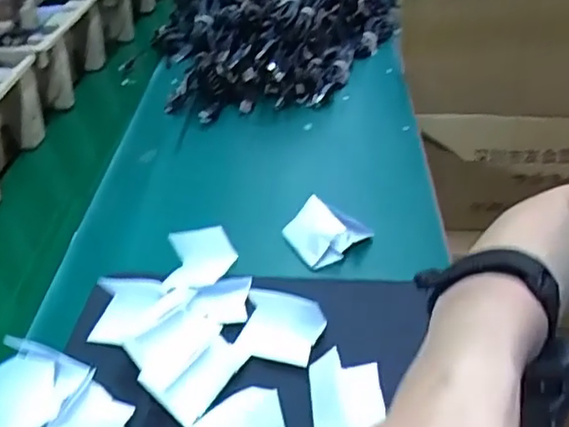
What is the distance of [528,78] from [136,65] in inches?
21.20

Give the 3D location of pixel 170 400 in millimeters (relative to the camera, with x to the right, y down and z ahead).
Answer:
(-77, 126, 402)

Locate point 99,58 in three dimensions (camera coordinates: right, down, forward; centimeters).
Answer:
(-28.6, -23.9, 90.4)

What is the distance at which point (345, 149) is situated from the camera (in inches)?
27.57

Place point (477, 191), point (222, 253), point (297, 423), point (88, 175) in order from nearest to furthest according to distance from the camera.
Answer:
point (297, 423) < point (222, 253) < point (88, 175) < point (477, 191)

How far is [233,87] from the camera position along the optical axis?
0.74m

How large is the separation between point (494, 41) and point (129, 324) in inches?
21.49

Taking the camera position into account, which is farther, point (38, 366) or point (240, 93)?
point (240, 93)

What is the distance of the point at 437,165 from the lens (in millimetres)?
855

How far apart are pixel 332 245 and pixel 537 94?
16.73 inches

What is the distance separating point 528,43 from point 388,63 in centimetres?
16.9

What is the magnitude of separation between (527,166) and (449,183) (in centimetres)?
10.3

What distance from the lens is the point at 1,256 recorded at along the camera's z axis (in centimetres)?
63.1

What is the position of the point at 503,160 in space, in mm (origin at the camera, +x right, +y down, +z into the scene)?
(296, -72, 845)

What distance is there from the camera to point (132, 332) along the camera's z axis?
0.46m

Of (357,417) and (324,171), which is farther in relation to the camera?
(324,171)

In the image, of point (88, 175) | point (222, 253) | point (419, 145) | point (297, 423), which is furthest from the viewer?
point (88, 175)

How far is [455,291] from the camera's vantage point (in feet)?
1.01

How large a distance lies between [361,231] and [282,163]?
18.8 centimetres

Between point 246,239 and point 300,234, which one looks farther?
point 246,239

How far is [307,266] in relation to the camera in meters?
0.53

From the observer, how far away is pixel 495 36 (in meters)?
0.73

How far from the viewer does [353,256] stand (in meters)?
0.54
